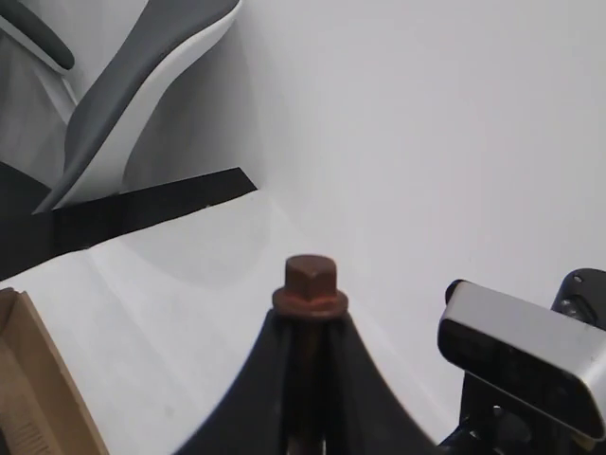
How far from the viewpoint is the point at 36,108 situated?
873 millimetres

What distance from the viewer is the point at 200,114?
0.704 m

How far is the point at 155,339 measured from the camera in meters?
0.429

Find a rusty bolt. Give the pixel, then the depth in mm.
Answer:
(310, 282), 102 mm

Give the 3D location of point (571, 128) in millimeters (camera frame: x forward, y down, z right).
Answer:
(442, -74, 250)

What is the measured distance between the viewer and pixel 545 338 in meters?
0.160

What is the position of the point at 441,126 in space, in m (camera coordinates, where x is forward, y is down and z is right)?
(0.512, -0.089, 0.151)

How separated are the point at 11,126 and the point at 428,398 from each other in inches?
35.22

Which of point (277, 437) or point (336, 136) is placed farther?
point (336, 136)

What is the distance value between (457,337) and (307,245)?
46.7cm

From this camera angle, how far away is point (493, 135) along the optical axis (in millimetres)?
484

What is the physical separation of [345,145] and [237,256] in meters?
0.192

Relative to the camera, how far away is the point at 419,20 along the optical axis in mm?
499

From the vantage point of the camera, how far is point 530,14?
43.9cm

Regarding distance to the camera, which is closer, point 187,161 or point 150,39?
point 150,39

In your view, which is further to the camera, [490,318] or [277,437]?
[490,318]

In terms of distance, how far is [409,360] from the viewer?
59.1cm

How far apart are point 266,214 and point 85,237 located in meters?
0.264
